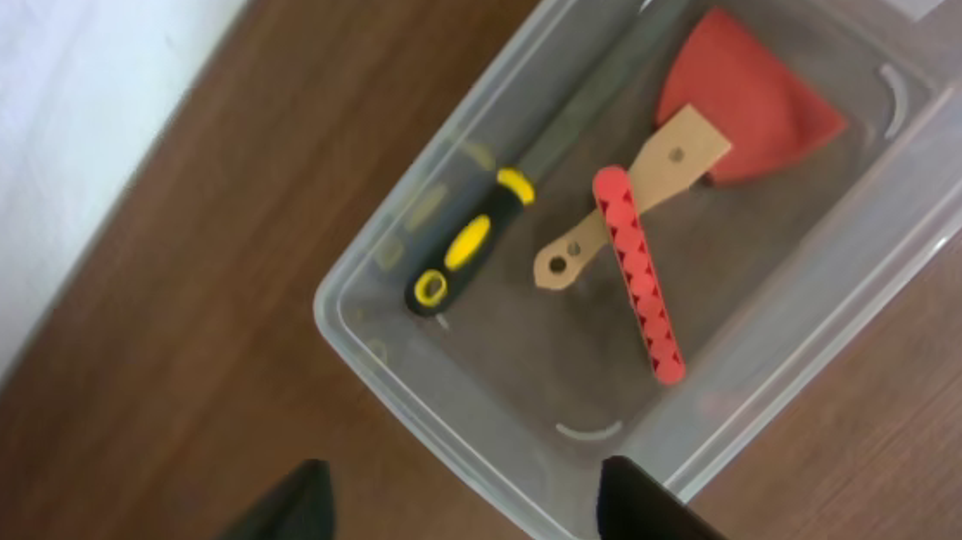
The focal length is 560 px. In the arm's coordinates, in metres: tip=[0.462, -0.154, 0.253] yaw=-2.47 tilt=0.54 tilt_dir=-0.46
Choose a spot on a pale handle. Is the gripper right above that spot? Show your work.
Pale handle: at (688, 147)
Where the gripper would land: (569, 355)
Gap right in the picture ≈ 0.065 m
Gap up in the picture ≈ 0.118 m
Picture right, in the arm's axes = (cos(yaw), sin(yaw)) = (cos(-2.47), sin(-2.47)) = (-0.783, -0.622)
Picture up, in the arm's axes = (-sin(yaw), cos(yaw)) = (0.622, -0.783)
Move = gap right × picture right + gap up × picture up = 0.065 × (-0.783, -0.622) + 0.118 × (0.622, -0.783) = (0.023, -0.133) m
Goal = tip + move = (0.462, -0.154) + (0.023, -0.133) = (0.485, -0.287) m
Distance to move = √(0.023² + (-0.133)²) = 0.135 m
Lined up (within 0.02 m)? 0.135 ≥ 0.02, so no
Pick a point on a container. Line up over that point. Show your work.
Container: at (515, 382)
Where the gripper would land: (569, 355)
Gap right in the picture ≈ -0.034 m
Gap up in the picture ≈ -0.017 m
Picture right, in the arm's axes = (cos(yaw), sin(yaw)) = (cos(-2.47), sin(-2.47)) = (-0.783, -0.622)
Picture up, in the arm's axes = (-sin(yaw), cos(yaw)) = (0.622, -0.783)
Move = gap right × picture right + gap up × picture up = -0.034 × (-0.783, -0.622) + (-0.017) × (0.622, -0.783) = (0.016, 0.034) m
Goal = tip + move = (0.462, -0.154) + (0.016, 0.034) = (0.478, -0.120) m
Distance to move = √(0.016² + 0.034²) = 0.038 m
Lined up to begin with (within 0.02 m)? 0.038 ≥ 0.02, so no
